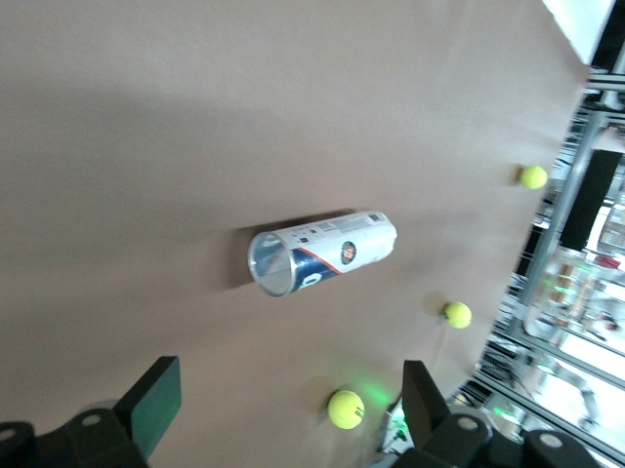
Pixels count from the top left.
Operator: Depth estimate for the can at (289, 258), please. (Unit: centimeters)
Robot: 39.9cm
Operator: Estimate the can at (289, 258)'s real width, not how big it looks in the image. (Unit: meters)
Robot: 0.068m
